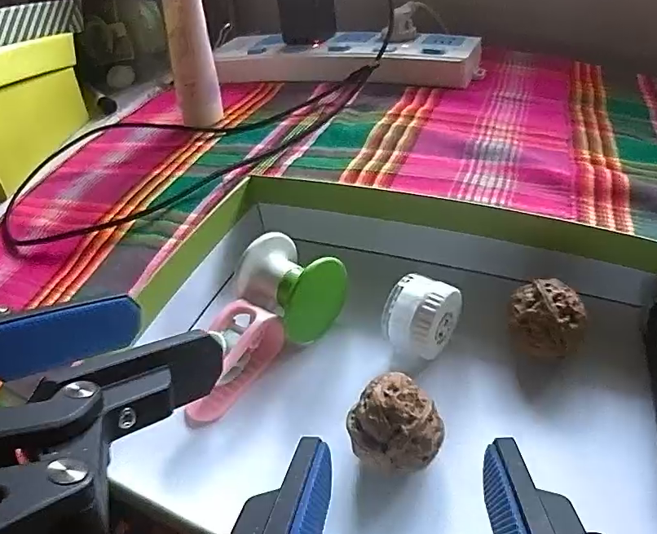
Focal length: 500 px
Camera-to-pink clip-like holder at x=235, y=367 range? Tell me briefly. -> 17.8 centimeters or so.
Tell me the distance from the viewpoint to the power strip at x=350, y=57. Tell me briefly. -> Maybe 39.1 centimeters.
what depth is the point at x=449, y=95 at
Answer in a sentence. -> The point at x=449, y=95 sits about 35.9 centimeters away.
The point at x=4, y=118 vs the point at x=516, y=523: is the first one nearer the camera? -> No
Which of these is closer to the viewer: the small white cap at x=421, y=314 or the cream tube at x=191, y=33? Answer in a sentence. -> I'd say the small white cap.
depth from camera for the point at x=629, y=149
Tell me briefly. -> 28.3 centimeters.
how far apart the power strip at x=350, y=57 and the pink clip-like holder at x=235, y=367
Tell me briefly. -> About 30.3 centimeters, straight-line.
